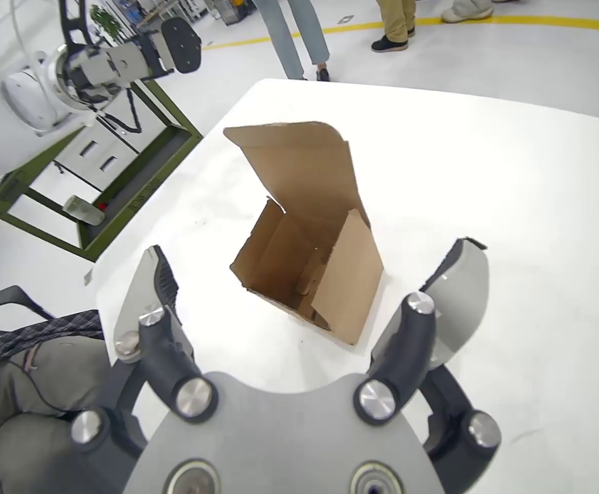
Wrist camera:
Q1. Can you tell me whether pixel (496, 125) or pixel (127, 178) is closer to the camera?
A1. Pixel (496, 125).

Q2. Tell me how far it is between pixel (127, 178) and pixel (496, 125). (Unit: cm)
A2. 133.8 centimetres.

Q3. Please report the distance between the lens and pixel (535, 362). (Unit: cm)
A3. 17.0 centimetres.

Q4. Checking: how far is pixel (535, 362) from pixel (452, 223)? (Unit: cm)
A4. 13.1 centimetres.

